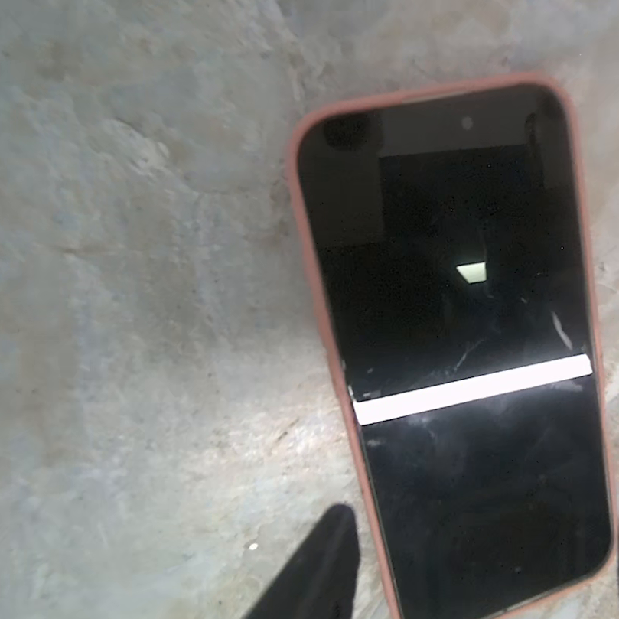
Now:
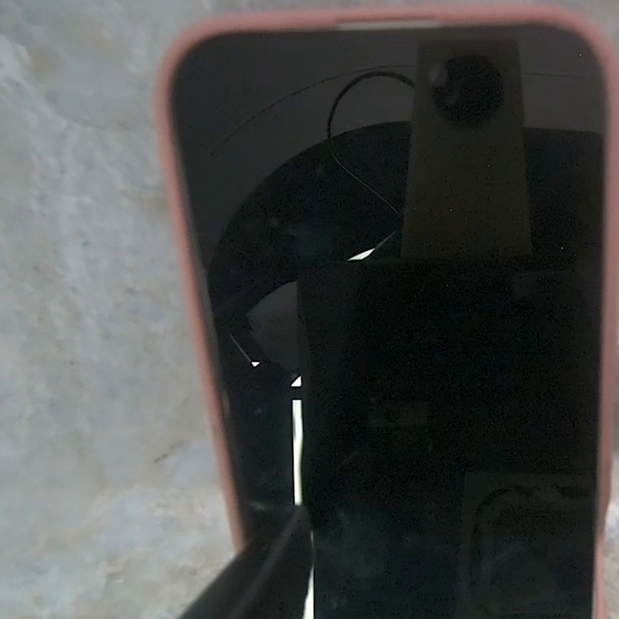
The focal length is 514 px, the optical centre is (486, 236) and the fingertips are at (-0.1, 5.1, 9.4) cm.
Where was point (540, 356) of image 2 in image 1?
[547, 295]
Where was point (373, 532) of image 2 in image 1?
[455, 442]
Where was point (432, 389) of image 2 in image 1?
[483, 332]
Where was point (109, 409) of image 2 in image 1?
[240, 405]
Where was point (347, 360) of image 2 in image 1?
[423, 324]
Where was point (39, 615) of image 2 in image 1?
[189, 596]
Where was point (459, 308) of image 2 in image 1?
[492, 273]
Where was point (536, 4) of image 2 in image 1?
[511, 69]
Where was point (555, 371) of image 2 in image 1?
[558, 303]
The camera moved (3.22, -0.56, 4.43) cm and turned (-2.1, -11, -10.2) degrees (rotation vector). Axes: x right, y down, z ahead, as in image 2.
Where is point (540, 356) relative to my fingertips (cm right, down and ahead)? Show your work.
Match in image 1: (547, 295)
Lens distortion: small
Without the rotation = (547, 295) rotated by (2.1, 11, 10.2) degrees = (639, 297)
Shift in x = 639 - 540 = 99 px
Pixels from centre = 639 - 486 = 153 px
Depth = (focal length * move right - pixels from centre * move ahead) / shift = (514 * 3.22 - 153 * 4.43) / 99 = (1655.08 - 677.79) / 99 = 977.29 / 99 = 9.9 cm
Right of the camera = (x - centre x) * depth / focal length = (540 - 486) * 9.9 / 514 = 1.0 cm
Down from the camera = (y - centre y) * depth / focal length = (356 - 236) * 9.9 / 514 = 2.3 cm
Offset = (right, down, depth) - fingertips = (1.0, 2.3, 9.9) - (-0.1, 5.1, 9.4) = (1.1, -2.8, 0.5) cm
If I closed now, would that point be between the fingertips? no
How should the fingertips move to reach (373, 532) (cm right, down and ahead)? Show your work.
Match in image 1: (455, 442)
Lens distortion: small
Without the rotation = (455, 442) rotated by (2.1, 11, 10.2) degrees = (519, 421)
Shift in x = 519 - 373 = 146 px
Pixels from centre = 519 - 486 = 33 px
Depth = (focal length * move right - pixels from centre * move ahead) / shift = (514 * 3.22 - 33 * 4.43) / 146 = (1655.08 - 146.19) / 146 = 1508.89 / 146 = 10.3 cm
Right of the camera: about -2.3 cm
Down from the camera: about 5.5 cm
Offset = (right, down, depth) - fingertips = (-2.3, 5.5, 10.3) - (-0.1, 5.1, 9.4) = (-2.2, 0.4, 0.9) cm
If I closed now, would that point be between the fingertips? maybe
